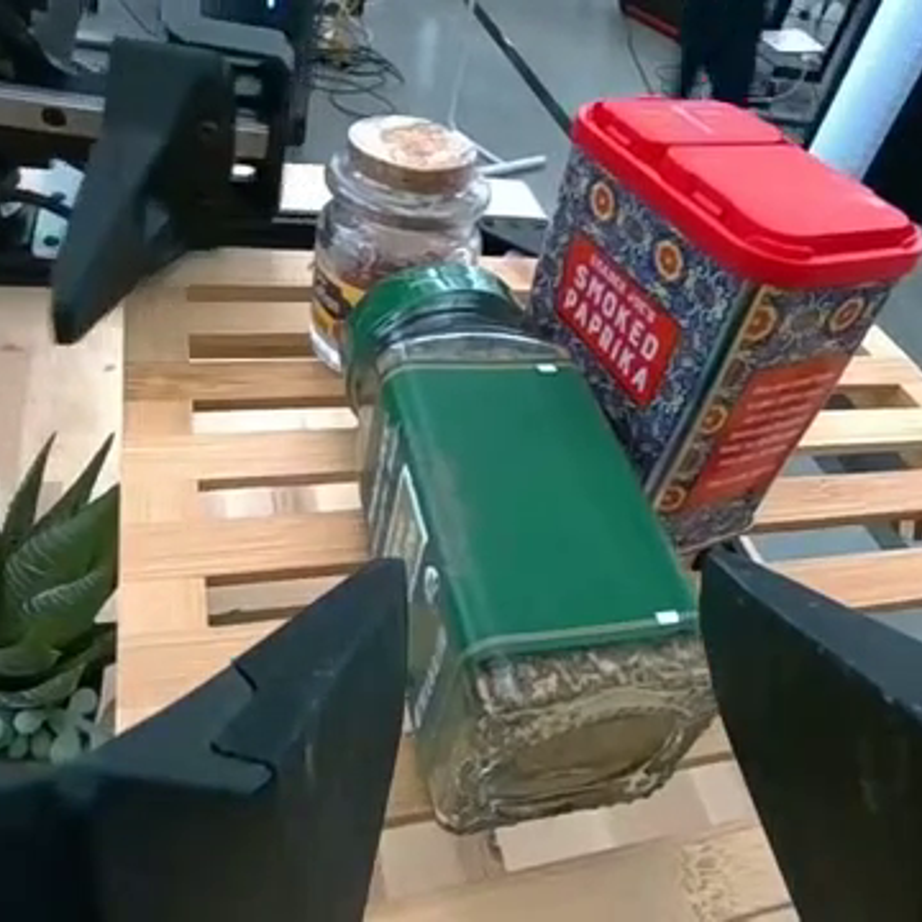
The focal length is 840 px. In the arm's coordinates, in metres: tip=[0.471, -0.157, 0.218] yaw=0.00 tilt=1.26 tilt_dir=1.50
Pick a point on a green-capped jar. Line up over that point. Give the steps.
Green-capped jar: pixel (516, 577)
Going straight down, the gripper lands at: (537, 635)
Offset right in the picture ≈ -0.003 m
Offset up in the picture ≈ 0.010 m
Picture right, in the arm's axes = (cos(yaw), sin(yaw)) = (cos(0.00), sin(0.00)) = (1.000, 0.000)
Picture up, in the arm's axes = (-sin(yaw), cos(yaw)) = (0.000, 1.000)
Move = offset right · picture right + offset up · picture up = -0.003 · (1.000, 0.000) + 0.010 · (0.000, 1.000) = (-0.003, 0.010) m
New position = tip + move = (0.471, -0.157) + (-0.003, 0.010) = (0.468, -0.147) m
Distance to move = √((-0.003)² + 0.010²) = 0.010 m
Lined up before the move (within 0.02 m)? 0.010 < 0.02, so yes
